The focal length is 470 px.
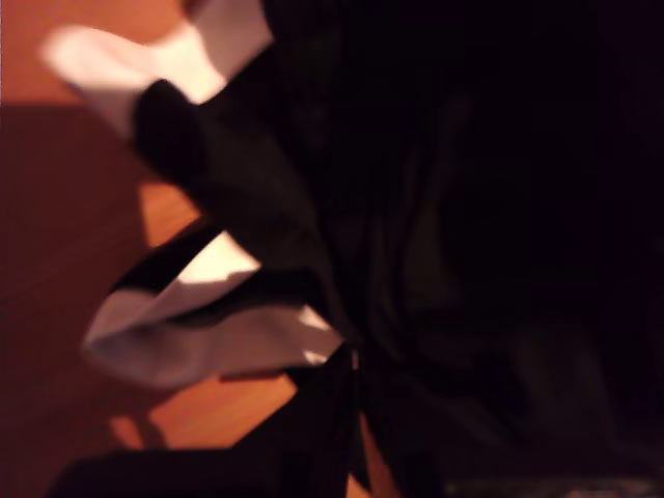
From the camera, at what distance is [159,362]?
0.683 feet

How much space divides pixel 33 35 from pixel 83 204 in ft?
0.209

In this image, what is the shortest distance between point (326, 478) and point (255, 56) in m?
0.151

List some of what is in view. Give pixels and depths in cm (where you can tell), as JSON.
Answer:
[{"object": "black cloth", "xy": [436, 208], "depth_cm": 19.6}, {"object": "white hem band", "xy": [208, 342]}]

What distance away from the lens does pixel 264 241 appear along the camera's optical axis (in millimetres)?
200

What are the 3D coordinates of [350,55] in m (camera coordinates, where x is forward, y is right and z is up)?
(0.177, 0.002, 0.077)

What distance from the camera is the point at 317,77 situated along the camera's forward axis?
0.181 meters

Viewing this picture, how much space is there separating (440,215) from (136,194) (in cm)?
12.5

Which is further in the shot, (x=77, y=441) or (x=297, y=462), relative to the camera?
(x=77, y=441)

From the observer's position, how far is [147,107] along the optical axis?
0.179 metres

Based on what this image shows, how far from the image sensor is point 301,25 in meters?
0.172

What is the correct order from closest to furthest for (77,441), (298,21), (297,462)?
(297,462) < (298,21) < (77,441)

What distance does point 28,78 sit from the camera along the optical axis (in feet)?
0.576

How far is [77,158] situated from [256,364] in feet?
0.370

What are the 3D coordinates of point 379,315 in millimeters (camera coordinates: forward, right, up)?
(212, 16, -26)

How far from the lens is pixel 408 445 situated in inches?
3.08

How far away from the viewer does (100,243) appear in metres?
0.198

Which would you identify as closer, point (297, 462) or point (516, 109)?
point (297, 462)
